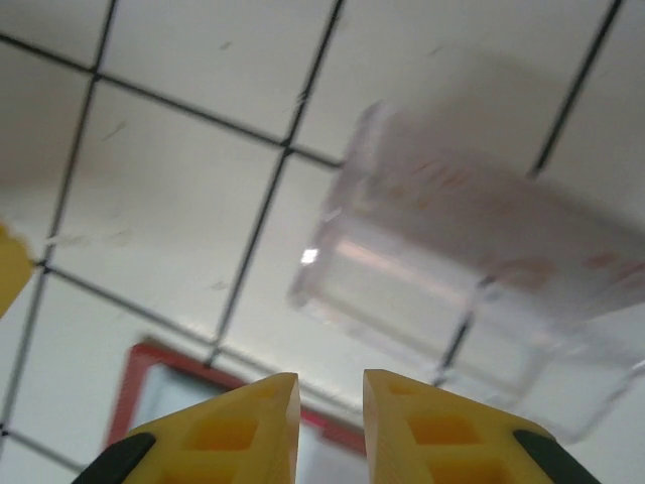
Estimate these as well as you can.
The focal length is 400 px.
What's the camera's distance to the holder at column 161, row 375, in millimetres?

194mm.

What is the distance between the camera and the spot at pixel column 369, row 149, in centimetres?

16.7cm.

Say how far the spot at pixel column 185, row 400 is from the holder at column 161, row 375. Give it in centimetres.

1.8cm.

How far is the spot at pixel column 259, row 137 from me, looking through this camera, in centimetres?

17.5cm.

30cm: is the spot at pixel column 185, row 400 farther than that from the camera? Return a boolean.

False

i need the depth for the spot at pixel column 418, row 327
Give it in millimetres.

171mm.

